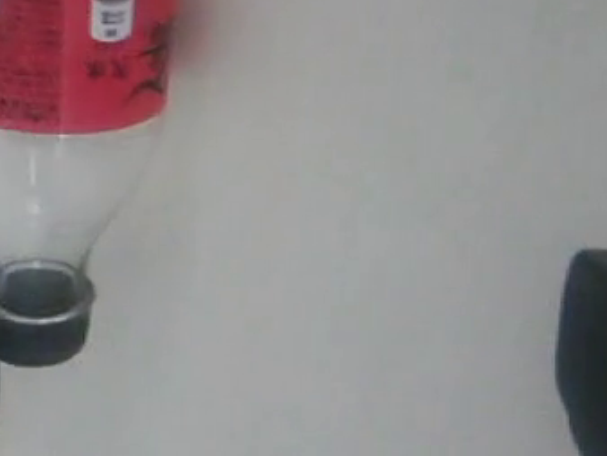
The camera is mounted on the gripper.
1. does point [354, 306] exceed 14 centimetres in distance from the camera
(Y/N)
Y
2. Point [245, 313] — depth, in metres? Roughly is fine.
around 0.27 metres
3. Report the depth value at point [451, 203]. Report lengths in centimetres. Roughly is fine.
around 23 centimetres
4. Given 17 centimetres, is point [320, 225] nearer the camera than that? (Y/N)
N
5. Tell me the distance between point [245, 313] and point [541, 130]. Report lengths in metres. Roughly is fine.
around 0.11 metres
